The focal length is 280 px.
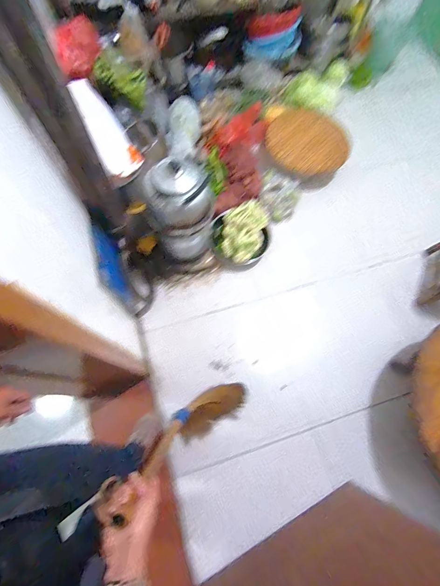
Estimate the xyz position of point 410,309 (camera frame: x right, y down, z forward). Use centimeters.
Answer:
(94.2, 8.2, 136.8)

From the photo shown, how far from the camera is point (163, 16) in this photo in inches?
61.37

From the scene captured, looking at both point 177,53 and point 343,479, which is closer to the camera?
point 343,479

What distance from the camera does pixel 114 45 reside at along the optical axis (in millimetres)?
1368

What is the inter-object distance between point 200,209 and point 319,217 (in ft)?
2.755

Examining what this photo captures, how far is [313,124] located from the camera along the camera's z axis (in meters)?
1.644

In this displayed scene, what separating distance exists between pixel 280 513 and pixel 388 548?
479 millimetres

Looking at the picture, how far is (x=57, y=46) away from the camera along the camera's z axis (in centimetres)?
120.6

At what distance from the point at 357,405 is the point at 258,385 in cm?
43.8

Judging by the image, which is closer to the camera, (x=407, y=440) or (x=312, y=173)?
(x=407, y=440)

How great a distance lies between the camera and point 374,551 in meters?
0.699

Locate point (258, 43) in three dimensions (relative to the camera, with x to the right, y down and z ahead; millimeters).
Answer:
(250, -1603, 1779)

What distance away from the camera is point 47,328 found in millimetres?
527

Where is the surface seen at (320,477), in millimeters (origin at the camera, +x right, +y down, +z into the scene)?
(406, 746, 1119)

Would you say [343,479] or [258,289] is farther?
[258,289]

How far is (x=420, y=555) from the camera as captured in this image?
2.051 feet

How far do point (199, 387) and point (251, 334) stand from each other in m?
0.346

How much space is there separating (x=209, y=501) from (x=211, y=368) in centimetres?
50.8

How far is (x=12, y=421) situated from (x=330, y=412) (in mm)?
1135

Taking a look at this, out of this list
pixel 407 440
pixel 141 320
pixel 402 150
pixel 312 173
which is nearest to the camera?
pixel 407 440

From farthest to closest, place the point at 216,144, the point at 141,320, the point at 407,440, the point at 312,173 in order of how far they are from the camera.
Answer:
the point at 216,144 → the point at 312,173 → the point at 141,320 → the point at 407,440

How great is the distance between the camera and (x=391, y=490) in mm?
988

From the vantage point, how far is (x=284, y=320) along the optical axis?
1364 mm
